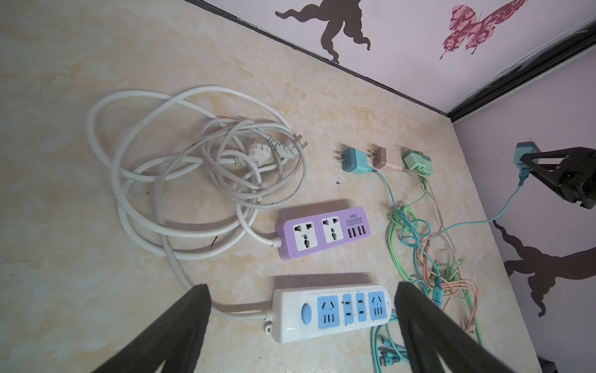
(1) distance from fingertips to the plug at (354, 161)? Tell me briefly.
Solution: About 33.4 centimetres straight-line.
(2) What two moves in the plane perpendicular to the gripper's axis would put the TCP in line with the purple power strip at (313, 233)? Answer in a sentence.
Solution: The alignment correction needed for the purple power strip at (313, 233) in the gripper's frame is 2.1 centimetres right and 11.5 centimetres down.
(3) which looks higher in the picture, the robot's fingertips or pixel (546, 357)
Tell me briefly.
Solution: In the picture, the robot's fingertips appear higher than pixel (546, 357).
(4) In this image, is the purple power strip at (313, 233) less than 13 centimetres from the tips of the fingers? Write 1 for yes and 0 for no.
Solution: 0
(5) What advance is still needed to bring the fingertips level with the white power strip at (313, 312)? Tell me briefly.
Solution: Something like 10.3 centimetres.
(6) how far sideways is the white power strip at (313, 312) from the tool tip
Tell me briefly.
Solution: Roughly 1.7 centimetres right for the white power strip at (313, 312).
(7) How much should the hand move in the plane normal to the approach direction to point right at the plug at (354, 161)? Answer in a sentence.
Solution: Aligning the claw with the plug at (354, 161) in the tool frame takes 10.8 centimetres right and 6.6 centimetres down.
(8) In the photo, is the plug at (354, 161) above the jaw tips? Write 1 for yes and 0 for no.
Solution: 1.
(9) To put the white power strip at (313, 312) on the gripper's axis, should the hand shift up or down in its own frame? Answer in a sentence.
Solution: To aim directly at the white power strip at (313, 312), the end effector must shift, in its own frame, down.
